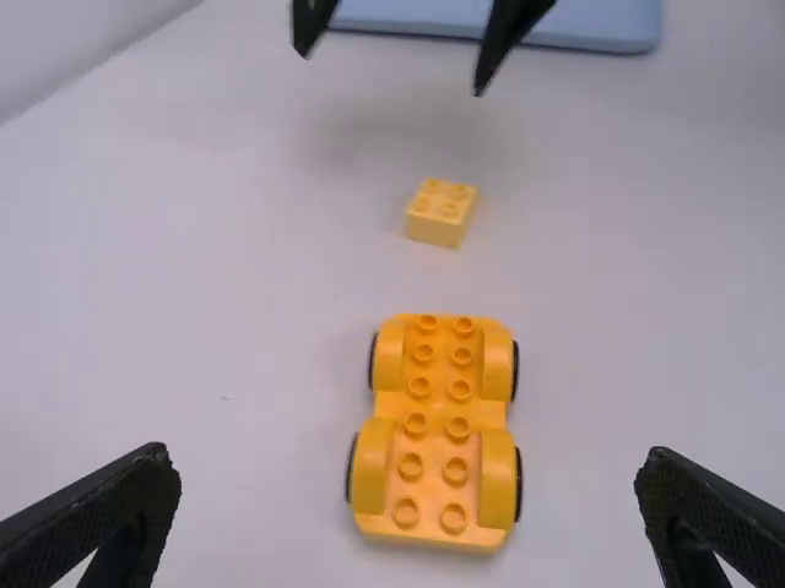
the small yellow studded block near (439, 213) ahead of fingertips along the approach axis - 0.187 m
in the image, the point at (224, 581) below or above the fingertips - below
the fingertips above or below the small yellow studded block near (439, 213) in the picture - below
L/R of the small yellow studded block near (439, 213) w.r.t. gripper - right
